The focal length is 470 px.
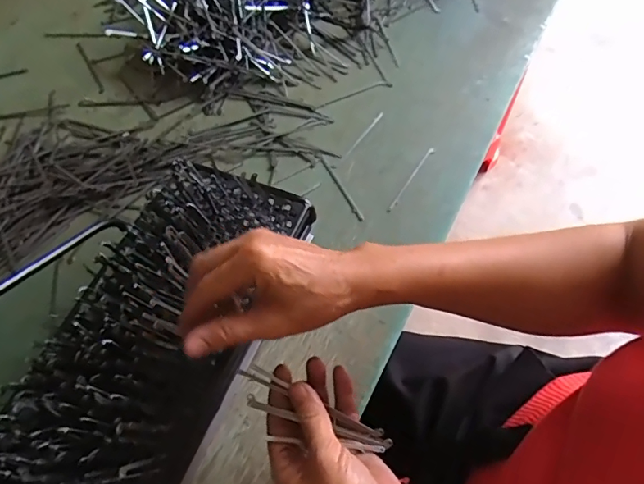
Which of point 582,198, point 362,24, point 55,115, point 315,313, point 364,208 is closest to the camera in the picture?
point 315,313

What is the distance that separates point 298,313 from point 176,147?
0.367m

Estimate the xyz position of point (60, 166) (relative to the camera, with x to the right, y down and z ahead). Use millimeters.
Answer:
(-315, -90, 562)

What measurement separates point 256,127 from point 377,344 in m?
0.317

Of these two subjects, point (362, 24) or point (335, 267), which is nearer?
point (335, 267)

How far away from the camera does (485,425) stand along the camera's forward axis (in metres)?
0.414

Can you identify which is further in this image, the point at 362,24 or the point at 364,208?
the point at 362,24

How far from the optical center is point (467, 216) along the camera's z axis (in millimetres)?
1270

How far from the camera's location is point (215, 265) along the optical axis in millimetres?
320

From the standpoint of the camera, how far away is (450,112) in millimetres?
622

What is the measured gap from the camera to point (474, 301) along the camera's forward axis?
33.9cm

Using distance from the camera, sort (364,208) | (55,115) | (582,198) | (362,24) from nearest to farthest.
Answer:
(364,208) → (55,115) → (362,24) → (582,198)

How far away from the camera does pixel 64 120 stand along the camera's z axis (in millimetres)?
609

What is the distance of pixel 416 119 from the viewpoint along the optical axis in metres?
0.617

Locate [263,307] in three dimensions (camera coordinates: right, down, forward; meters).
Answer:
(-0.038, 0.043, 0.305)

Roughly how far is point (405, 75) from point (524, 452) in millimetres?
495

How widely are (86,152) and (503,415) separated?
556 mm

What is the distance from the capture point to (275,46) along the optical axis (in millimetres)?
649

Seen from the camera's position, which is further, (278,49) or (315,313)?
(278,49)

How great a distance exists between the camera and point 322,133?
0.592 metres

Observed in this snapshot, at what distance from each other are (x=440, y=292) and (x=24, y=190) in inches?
19.47

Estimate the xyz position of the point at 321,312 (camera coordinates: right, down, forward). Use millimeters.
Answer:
(0, 47, 307)

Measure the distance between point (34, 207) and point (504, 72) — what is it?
2.092ft
